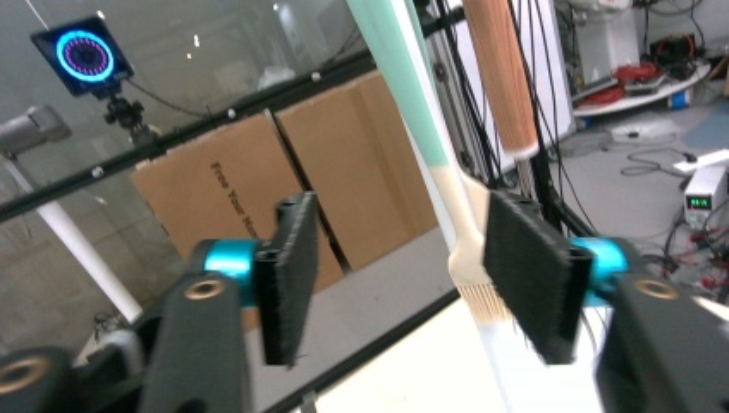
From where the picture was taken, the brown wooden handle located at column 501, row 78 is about 0.17 meters away.
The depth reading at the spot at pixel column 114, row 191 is 2.13 meters.
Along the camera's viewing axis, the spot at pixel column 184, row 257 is 1.70 meters out.
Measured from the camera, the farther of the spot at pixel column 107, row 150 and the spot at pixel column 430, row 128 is the spot at pixel column 107, row 150.
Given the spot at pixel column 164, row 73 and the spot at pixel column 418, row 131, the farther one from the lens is the spot at pixel column 164, row 73.
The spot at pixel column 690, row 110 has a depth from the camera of 2.15 meters.
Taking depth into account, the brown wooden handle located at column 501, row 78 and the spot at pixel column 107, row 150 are 2.60 meters apart.
